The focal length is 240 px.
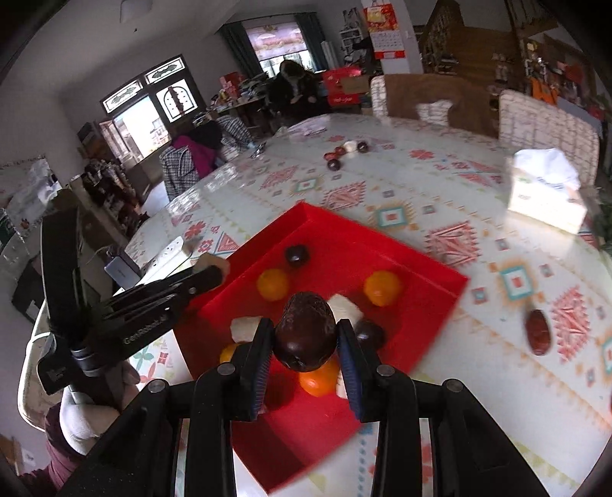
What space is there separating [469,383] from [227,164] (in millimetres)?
782

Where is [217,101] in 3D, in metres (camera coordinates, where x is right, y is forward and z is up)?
(-1.685, 3.640, 3.247)

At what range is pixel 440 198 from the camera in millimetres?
291

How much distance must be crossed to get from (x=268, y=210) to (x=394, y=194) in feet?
0.697

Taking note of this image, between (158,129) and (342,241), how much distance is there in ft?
17.841

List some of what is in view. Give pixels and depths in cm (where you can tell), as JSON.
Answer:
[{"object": "tissue box", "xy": [545, 191]}, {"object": "dark red date-like fruit", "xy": [305, 330], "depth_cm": 10.8}]

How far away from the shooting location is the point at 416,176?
1.123ft

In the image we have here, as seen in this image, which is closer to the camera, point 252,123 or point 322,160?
point 322,160

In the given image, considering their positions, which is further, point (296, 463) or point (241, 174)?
point (241, 174)

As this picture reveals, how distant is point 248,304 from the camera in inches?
10.51

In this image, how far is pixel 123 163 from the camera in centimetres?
317.9

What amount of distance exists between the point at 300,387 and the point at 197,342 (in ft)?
0.457

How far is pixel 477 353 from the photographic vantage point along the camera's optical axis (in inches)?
6.02

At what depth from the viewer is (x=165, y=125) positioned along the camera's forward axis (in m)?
3.782

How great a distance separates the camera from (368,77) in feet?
6.306

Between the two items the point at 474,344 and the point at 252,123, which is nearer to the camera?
the point at 474,344

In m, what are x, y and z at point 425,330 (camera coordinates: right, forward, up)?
(0.110, 0.184, -0.060)

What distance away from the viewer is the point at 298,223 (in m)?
0.329
